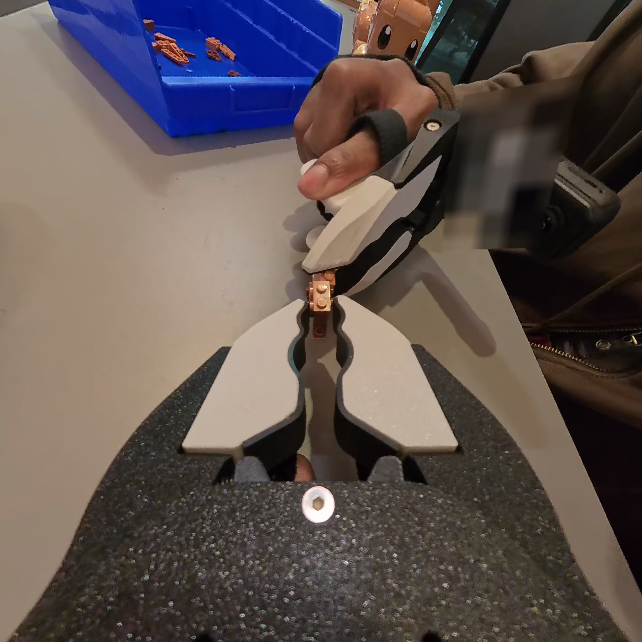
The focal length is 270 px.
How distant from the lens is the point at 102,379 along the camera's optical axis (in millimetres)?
142

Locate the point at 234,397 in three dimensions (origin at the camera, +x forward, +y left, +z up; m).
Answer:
(0.076, 0.024, -0.022)

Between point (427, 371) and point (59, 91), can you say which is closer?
point (427, 371)

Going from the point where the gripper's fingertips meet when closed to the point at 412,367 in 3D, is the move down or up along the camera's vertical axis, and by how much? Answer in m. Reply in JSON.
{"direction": "down", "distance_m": 0.024}

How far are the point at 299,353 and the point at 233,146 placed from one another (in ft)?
0.926

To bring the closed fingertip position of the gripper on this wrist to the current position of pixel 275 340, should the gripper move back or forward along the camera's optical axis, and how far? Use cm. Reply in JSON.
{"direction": "back", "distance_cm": 4.7}

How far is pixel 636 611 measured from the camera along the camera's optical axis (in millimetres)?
152

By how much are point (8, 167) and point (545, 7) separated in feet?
3.354

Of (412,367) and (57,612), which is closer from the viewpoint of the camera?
(57,612)

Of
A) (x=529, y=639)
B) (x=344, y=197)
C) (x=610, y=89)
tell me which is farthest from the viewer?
(x=610, y=89)

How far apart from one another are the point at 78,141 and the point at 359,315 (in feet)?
0.964

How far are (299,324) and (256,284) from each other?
4.24 inches

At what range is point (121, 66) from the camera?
25.3 centimetres

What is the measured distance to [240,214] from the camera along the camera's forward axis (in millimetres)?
236

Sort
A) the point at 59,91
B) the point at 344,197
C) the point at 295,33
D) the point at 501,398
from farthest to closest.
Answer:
the point at 295,33 > the point at 59,91 > the point at 501,398 > the point at 344,197

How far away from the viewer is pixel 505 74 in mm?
284

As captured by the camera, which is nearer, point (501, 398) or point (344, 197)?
point (344, 197)

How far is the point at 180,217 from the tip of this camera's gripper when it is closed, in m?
0.151

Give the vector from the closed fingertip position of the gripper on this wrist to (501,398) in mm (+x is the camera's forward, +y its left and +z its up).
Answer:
(62, -139, -68)

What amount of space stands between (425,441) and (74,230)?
0.245 metres

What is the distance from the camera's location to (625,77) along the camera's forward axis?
0.226m

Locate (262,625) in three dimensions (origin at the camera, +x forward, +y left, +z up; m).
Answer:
(0.037, 0.008, -0.042)

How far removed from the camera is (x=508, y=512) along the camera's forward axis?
0.052 meters

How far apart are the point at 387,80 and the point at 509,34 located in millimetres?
854

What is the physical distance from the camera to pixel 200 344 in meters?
0.166

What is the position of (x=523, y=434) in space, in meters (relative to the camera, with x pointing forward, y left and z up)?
(0.195, -0.146, -0.082)

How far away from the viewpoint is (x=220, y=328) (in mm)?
176
